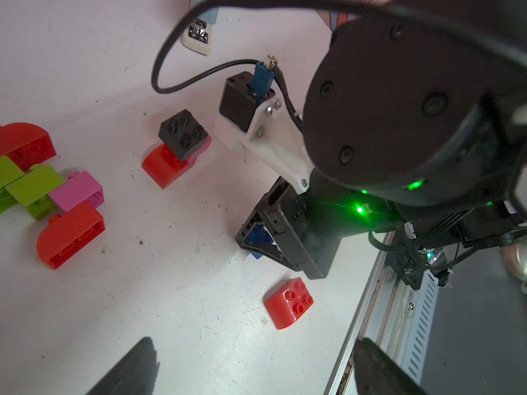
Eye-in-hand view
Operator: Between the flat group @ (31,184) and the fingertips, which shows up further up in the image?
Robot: The flat group @ (31,184)
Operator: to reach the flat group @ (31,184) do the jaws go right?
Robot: No
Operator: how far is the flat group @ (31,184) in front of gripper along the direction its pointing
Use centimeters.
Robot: 10.8 centimeters
